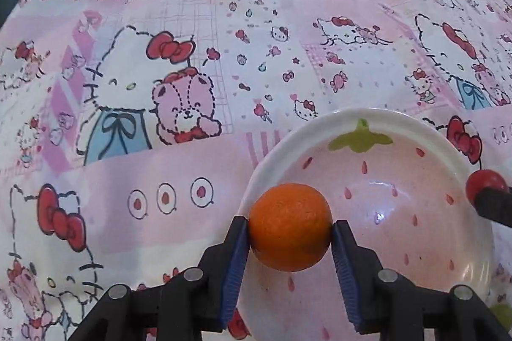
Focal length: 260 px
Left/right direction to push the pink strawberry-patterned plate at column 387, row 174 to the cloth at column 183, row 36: left.
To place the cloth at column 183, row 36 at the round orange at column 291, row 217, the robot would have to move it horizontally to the right in the image.
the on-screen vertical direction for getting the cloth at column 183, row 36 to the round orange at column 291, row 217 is down
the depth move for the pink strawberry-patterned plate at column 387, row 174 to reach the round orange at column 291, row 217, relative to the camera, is closer
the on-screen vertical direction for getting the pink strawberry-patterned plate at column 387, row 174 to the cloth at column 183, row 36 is up
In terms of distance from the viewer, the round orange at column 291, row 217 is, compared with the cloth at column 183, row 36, closer.
